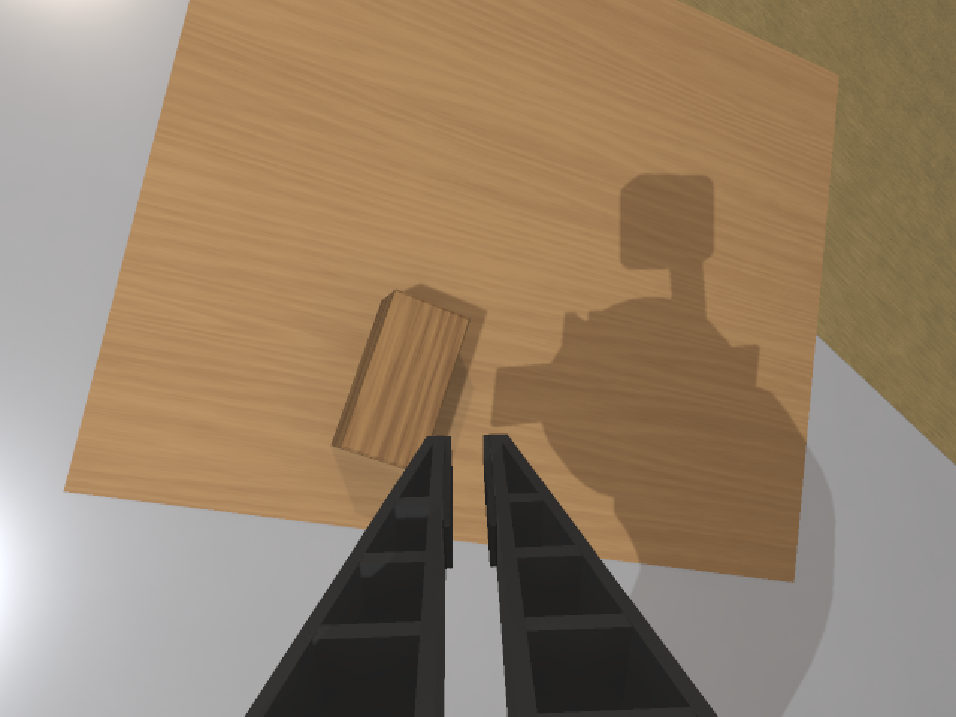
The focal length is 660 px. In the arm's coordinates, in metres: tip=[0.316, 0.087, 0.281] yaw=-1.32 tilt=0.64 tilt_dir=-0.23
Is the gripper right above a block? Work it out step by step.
Block: pixel (401, 380)
Spot straight below the gripper: (330, 434)
Offset right in the image ≈ 0.025 m
Offset up in the image ≈ 0.022 m
Image right, in the arm's axes = (cos(yaw), sin(yaw)) = (cos(-1.32), sin(-1.32)) = (0.248, -0.969)
Image up, in the arm's axes = (-sin(yaw), cos(yaw)) = (0.969, 0.248)
Move = offset right · image right + offset up · image up = 0.025 · (0.248, -0.969) + 0.022 · (0.969, 0.248) = (0.028, -0.019) m
New position = tip + move = (0.316, 0.087) + (0.028, -0.019) = (0.344, 0.068) m
Length of the move = √(0.028² + (-0.019)²) = 0.034 m
Lined up (within 0.02 m)? 0.034 ≥ 0.02, so no
